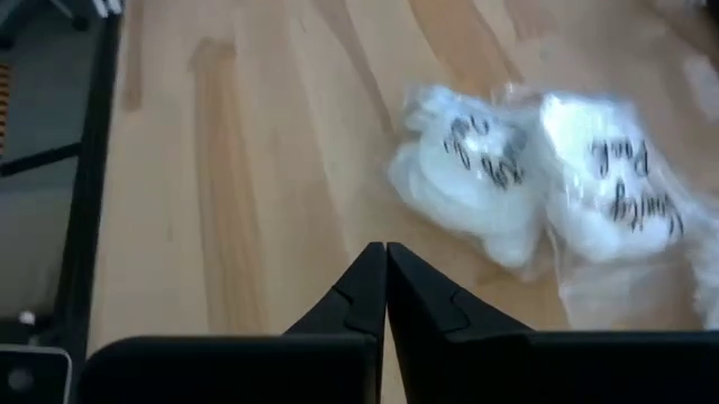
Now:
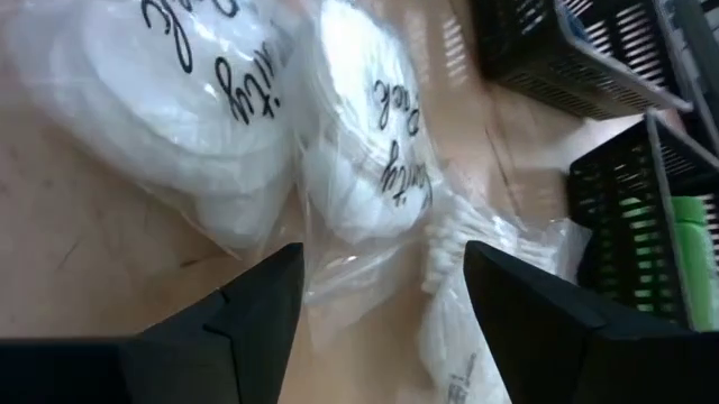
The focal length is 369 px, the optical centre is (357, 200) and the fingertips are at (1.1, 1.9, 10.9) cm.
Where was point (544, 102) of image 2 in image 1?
out of view
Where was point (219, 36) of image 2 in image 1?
[481, 145]
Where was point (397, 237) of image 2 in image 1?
[647, 259]
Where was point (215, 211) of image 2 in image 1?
[495, 245]
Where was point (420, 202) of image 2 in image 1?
[665, 228]
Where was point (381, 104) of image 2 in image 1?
[600, 160]
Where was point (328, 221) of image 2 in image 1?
[568, 245]
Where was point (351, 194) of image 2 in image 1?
[582, 224]
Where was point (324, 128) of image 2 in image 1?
[554, 184]
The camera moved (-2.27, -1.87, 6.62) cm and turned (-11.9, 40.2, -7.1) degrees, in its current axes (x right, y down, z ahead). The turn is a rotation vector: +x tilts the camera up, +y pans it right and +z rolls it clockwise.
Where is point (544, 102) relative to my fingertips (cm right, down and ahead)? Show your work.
Same point in image 1: out of view, so can't triangulate
Estimated depth ~ 24.0 cm
Right of the camera = (x - centre x) * depth / focal length = (544 - 357) * 24.0 / 369 = 12.2 cm
Down from the camera = (y - centre y) * depth / focal length = (102 - 200) * 24.0 / 369 = -6.4 cm
Offset = (right, down, depth) - fingertips = (12.2, -6.4, 24.0) - (1.1, 1.9, 10.9) = (11.1, -8.3, 13.1) cm
If I closed now, would that point be between the fingertips? no
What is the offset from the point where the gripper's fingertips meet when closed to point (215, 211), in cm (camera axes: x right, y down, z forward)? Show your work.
Same point in image 1: (495, 245)
Lens distortion: small
Without the rotation = (495, 245) rotated by (11.9, -40.2, 7.1) degrees = (223, 165)
Disparity in y = 165 - 211 = -46 px
Pixels from centre = 165 - 200 = -35 px
Depth = (focal length * move down - pixels from centre * move ahead) / disparity = (369 * (-1.87) - (-35) * 6.62) / (-46) = (-690.03 - (-231.7)) / (-46) = -458.33 / (-46) = 10.0 cm
Right of the camera = (x - centre x) * depth / focal length = (215 - 357) * 10.0 / 369 = -3.8 cm
Down from the camera = (y - centre y) * depth / focal length = (211 - 200) * 10.0 / 369 = 0.3 cm
Offset = (right, down, depth) - fingertips = (-3.8, 0.3, 10.0) - (1.1, 1.9, 10.9) = (-4.9, -1.6, -0.9) cm
If I closed now, would that point be between the fingertips? maybe
